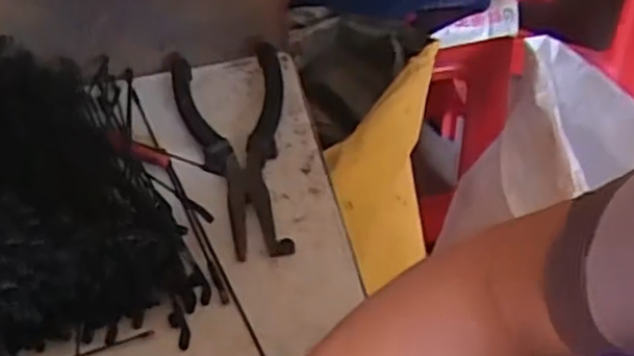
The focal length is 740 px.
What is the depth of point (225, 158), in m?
0.482
